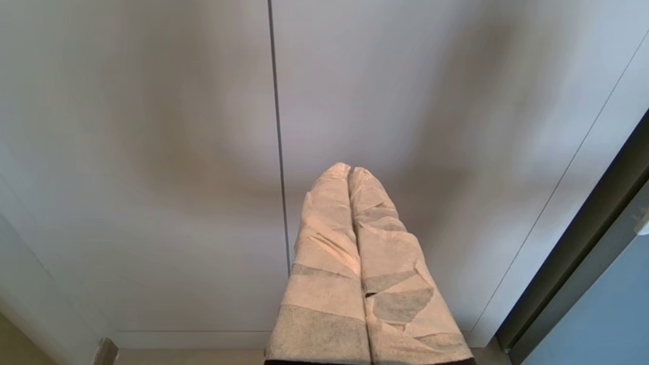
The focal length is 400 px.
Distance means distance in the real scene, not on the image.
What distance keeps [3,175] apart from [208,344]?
0.617 m

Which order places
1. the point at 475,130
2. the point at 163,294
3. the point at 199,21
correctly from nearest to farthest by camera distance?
the point at 199,21, the point at 475,130, the point at 163,294

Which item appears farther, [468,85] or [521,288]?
[521,288]

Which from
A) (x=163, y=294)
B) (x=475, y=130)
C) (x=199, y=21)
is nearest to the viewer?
(x=199, y=21)

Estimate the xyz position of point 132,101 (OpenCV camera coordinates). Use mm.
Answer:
(-251, -105, 520)

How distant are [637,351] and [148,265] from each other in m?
1.118

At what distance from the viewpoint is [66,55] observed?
1.548ft

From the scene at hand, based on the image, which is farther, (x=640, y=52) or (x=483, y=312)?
(x=483, y=312)

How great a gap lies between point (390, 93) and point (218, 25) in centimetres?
22.8

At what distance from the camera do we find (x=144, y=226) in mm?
680

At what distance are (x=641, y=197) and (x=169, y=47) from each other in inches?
28.13

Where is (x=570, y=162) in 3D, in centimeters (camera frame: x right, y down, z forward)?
(37.9, -3.0, 64.4)

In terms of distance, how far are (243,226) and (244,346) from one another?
46.8cm

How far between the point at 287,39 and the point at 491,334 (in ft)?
3.023

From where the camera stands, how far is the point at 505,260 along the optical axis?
31.99 inches

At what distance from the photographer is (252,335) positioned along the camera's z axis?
3.201 feet

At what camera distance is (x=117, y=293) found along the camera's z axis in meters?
0.808

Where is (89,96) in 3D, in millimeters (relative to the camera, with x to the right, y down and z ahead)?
(-302, -110, 510)

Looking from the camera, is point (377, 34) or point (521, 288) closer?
point (377, 34)

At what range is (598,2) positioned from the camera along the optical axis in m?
0.478

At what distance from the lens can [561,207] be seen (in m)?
0.715

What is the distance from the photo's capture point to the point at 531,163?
641 mm

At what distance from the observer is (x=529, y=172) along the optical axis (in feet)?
2.145
